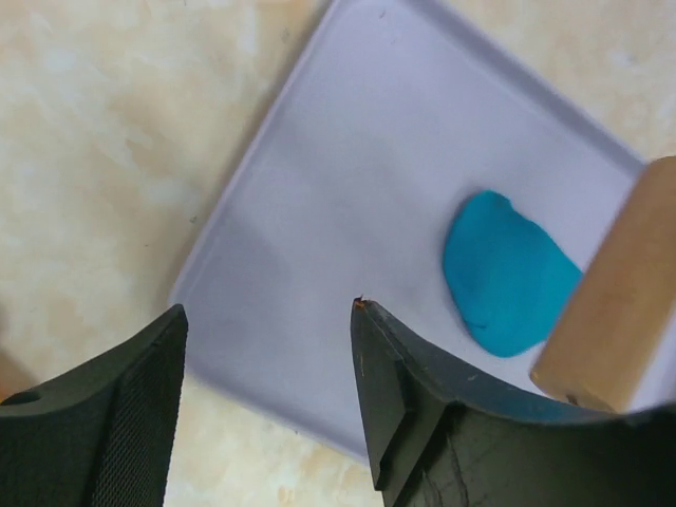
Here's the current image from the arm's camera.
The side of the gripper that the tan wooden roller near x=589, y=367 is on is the right.
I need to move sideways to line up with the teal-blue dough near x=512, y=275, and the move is 13cm right.
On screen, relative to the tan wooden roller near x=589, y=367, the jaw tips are higher.
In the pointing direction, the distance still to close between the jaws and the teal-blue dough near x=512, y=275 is 7cm.
